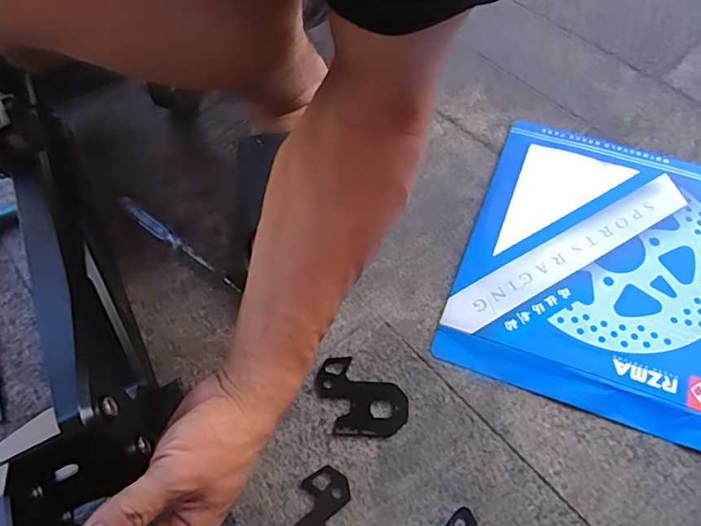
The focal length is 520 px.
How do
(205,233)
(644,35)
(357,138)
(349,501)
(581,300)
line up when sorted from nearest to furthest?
1. (357,138)
2. (349,501)
3. (581,300)
4. (205,233)
5. (644,35)

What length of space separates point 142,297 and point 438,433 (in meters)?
0.27

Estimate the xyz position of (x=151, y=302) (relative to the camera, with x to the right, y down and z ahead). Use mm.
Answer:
(-167, 33, 455)

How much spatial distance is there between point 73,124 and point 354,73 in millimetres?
397

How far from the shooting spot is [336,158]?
0.31 m

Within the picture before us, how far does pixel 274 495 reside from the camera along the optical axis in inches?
14.57

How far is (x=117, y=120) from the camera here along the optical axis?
0.56 meters

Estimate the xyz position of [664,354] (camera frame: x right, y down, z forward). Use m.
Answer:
(0.241, 0.070, 0.381)

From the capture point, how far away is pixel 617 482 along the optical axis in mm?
348

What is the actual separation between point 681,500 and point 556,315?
0.15m

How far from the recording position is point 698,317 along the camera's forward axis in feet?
1.28

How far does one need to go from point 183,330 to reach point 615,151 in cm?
42.5

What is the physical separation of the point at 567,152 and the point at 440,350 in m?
0.23

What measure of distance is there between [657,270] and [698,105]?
8.27 inches

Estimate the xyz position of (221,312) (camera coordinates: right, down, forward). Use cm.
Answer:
(-10.6, 4.1, 44.5)

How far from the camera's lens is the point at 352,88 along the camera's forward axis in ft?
0.95

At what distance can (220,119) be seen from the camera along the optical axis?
549 millimetres

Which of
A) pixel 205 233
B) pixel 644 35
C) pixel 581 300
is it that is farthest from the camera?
pixel 644 35

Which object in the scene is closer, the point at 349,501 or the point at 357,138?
the point at 357,138

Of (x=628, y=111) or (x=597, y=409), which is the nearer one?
(x=597, y=409)

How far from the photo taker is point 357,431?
384mm

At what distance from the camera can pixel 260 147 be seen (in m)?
0.44

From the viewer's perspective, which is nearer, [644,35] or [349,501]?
[349,501]
